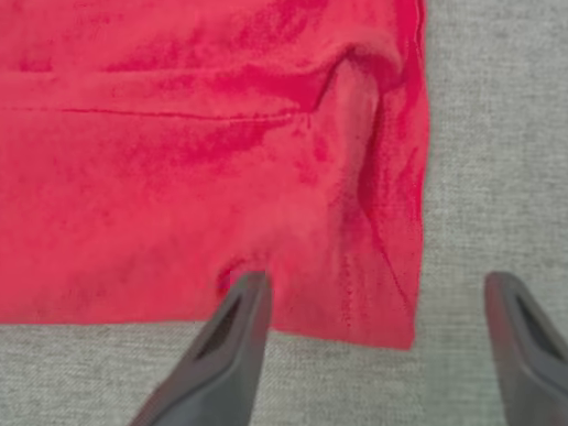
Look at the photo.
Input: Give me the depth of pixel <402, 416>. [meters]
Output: 0.139
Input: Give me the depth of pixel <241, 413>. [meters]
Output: 0.084
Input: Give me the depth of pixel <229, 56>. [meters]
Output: 0.166
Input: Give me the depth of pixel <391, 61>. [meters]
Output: 0.154
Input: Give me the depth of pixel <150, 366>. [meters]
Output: 0.153
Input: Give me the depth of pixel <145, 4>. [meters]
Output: 0.177
